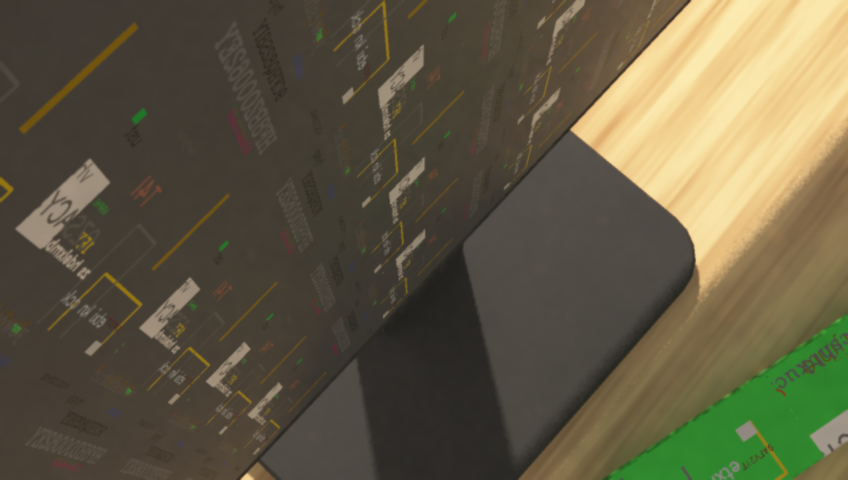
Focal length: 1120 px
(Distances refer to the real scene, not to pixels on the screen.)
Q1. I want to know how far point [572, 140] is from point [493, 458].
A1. ~16.0 centimetres

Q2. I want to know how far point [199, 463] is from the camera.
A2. Maybe 35.8 centimetres.

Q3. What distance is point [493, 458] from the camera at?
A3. I'd estimate 51.0 centimetres.

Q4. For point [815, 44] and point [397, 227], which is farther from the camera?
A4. Point [815, 44] is more distant.

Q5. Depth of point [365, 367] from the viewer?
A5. About 52.1 centimetres from the camera.

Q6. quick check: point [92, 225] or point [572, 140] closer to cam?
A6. It's point [92, 225].

